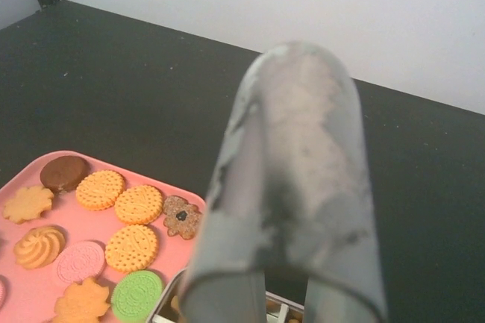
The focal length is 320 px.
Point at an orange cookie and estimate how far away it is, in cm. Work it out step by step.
Location: (101, 188)
Endpoints: (76, 190), (123, 190)
Apparent size = 123 − 76 = 47 px
Real size ≈ 4.9 cm
Distance = focal length × real size ÷ apparent size = 320 × 4.9 ÷ 47 = 33.4 cm
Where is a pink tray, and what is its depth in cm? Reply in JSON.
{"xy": [34, 292], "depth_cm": 28.0}
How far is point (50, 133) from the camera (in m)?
0.41
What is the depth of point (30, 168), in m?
0.36
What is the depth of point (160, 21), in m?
0.63
